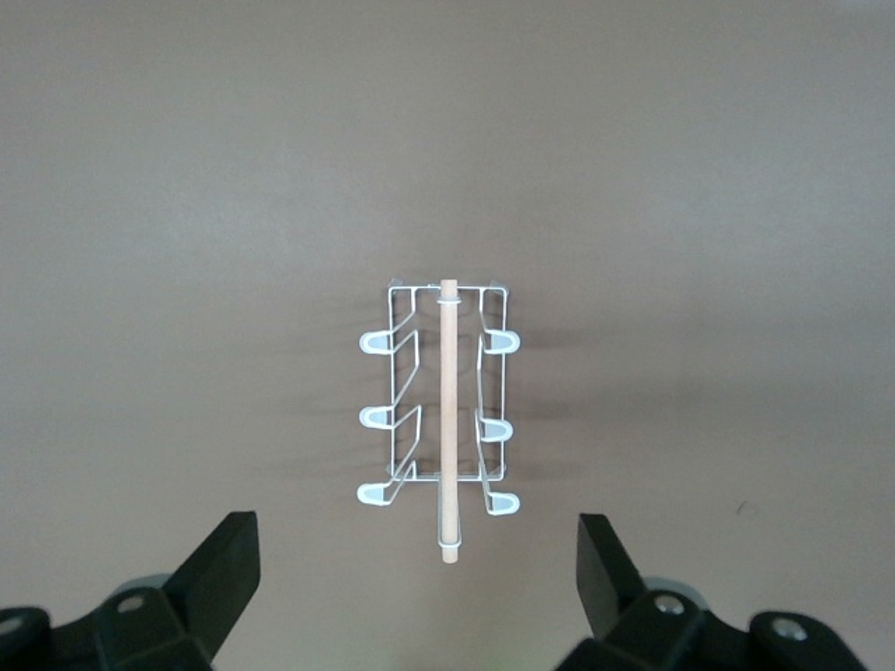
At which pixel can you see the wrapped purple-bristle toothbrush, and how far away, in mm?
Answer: I don't see any wrapped purple-bristle toothbrush in this image.
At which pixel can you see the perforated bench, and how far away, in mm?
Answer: I can't spot any perforated bench.
